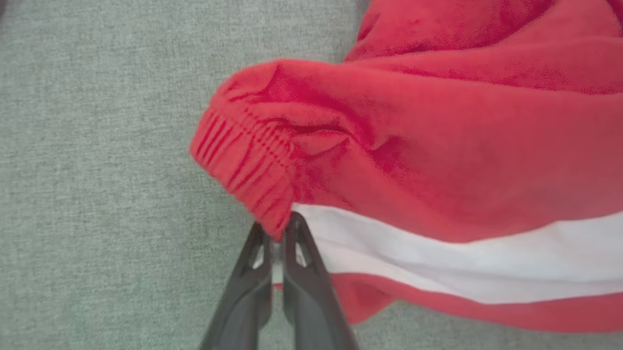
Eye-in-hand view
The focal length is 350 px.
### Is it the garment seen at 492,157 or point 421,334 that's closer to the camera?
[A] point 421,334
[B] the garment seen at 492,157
B

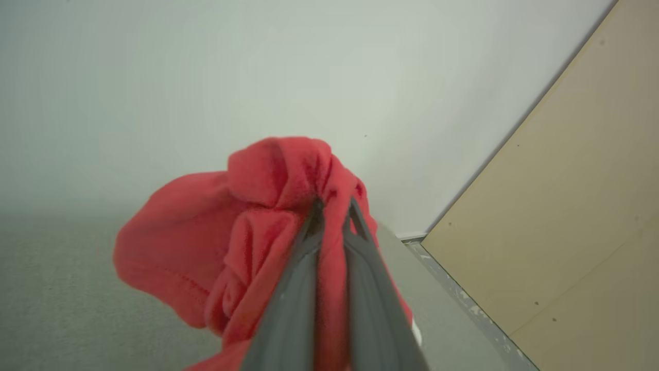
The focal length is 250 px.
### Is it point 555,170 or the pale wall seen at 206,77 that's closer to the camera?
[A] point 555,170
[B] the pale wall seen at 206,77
B

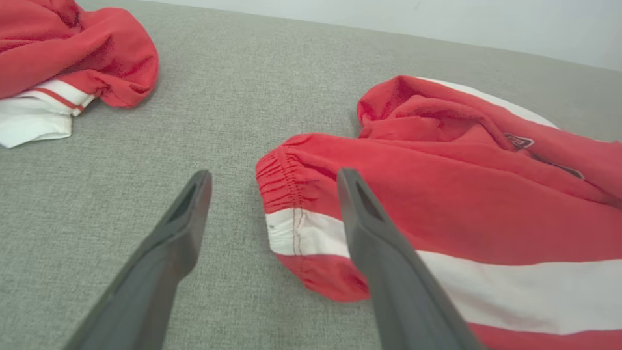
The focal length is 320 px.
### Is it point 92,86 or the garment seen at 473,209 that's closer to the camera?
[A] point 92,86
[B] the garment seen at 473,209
B

